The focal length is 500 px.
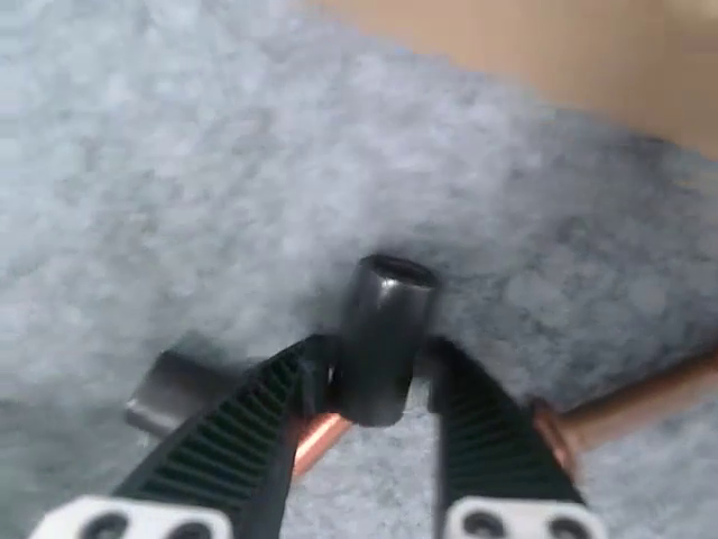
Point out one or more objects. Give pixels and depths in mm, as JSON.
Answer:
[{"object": "black sleeve", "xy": [384, 320], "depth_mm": 100}, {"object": "copper bolt", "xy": [320, 439], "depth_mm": 120}]

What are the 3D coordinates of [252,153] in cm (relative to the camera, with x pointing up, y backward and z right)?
(2.5, -11.0, -2.5)

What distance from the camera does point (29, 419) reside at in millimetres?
131

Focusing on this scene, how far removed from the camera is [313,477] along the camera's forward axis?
0.135m

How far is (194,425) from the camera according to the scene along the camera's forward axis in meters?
0.093

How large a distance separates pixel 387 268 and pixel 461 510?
0.046 metres

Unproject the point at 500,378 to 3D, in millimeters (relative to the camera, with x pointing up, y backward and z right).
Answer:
(-27, -125, 32)

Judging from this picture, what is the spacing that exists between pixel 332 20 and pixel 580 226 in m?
0.069

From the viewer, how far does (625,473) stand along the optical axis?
13.2 cm

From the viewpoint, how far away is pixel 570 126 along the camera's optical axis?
0.351ft

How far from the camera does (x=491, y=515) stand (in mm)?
75

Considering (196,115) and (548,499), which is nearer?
(548,499)

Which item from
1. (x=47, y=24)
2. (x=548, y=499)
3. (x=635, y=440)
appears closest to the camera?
(x=548, y=499)

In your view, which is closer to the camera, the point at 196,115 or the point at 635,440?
the point at 196,115

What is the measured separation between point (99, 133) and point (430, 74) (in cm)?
7.2

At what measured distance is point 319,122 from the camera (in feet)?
0.355

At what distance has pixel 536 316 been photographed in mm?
120

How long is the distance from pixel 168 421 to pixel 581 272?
9.9cm
